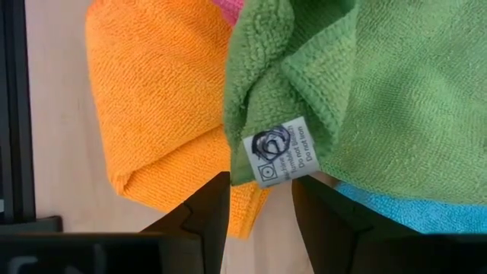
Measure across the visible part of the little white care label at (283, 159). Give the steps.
Physical span ≈ 1.9 cm
Edge pixels: (273, 128), (290, 179)
Span in the image = √((290 − 273)² + (179 − 128)²) = 54 px
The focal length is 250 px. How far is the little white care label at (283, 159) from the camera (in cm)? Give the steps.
Distance from the camera = focal length × physical span ÷ span in the image = 250 × 1.9 ÷ 54 = 8.8 cm
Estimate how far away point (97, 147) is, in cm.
16.5
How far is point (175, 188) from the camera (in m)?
0.155
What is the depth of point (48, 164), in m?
0.164
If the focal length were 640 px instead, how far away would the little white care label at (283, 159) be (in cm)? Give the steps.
Distance from the camera = focal length × physical span ÷ span in the image = 640 × 1.9 ÷ 54 = 22.5 cm
